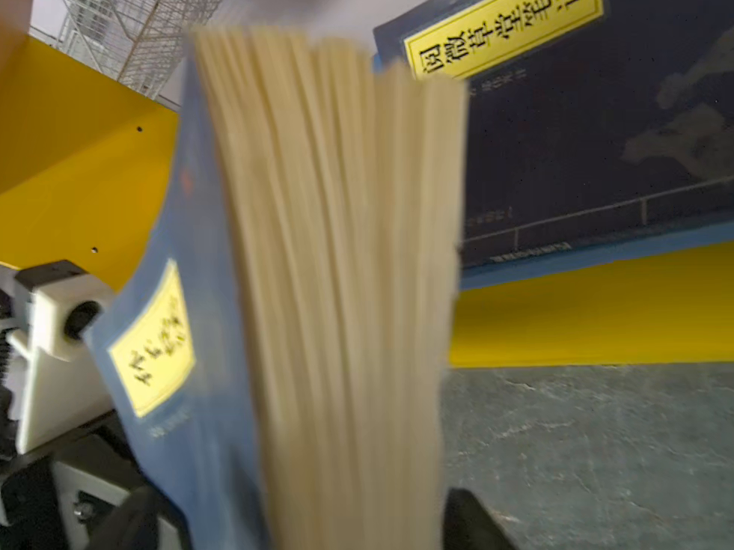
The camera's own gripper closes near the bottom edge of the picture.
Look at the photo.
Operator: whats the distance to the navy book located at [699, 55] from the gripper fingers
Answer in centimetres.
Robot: 18.6 centimetres.
